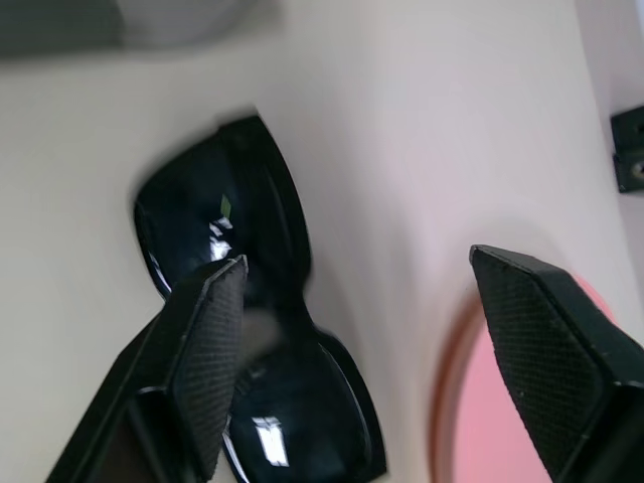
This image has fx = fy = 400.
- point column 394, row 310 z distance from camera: 7 inches
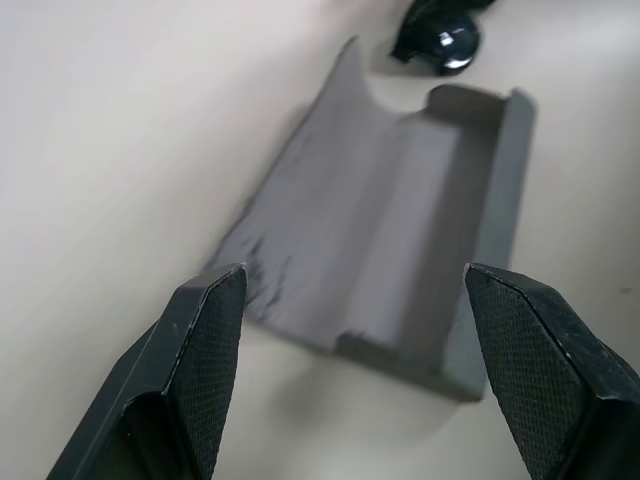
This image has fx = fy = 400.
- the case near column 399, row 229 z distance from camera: 7 inches
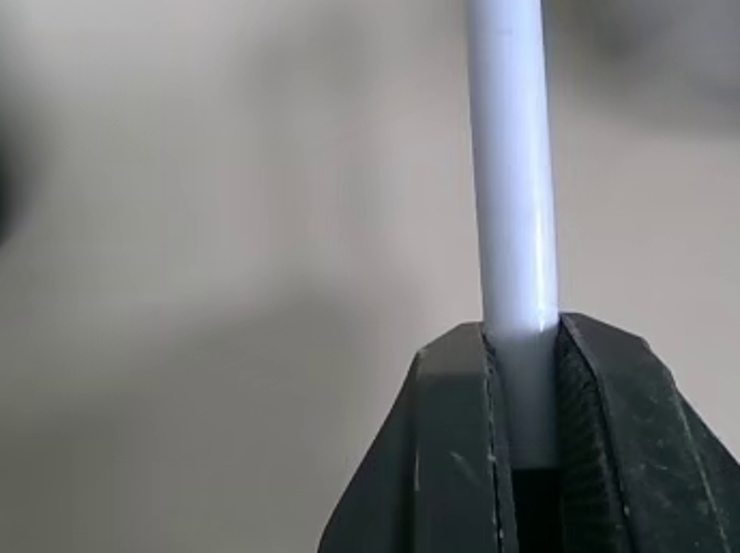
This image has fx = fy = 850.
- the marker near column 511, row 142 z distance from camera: 4 inches
